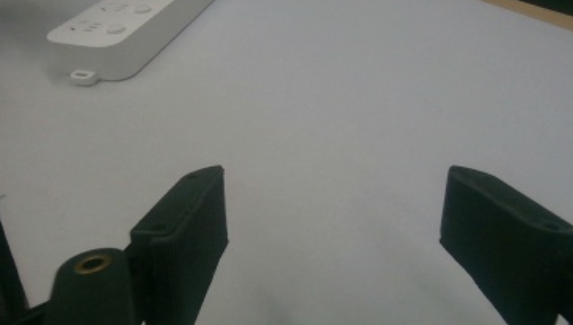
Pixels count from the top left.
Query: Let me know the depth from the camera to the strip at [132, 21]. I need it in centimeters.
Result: In camera coordinates, the strip at [132, 21] has a depth of 30.3 centimeters.
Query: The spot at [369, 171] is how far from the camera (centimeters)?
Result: The camera sees the spot at [369, 171] at a depth of 21.4 centimeters.
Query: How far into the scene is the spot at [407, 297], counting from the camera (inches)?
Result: Measured from the camera, the spot at [407, 297] is 6.2 inches away.
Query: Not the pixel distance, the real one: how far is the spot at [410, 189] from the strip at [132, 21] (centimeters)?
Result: A string stretched from the spot at [410, 189] to the strip at [132, 21] would measure 27.1 centimeters.
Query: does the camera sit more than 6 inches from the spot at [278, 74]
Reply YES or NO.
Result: YES
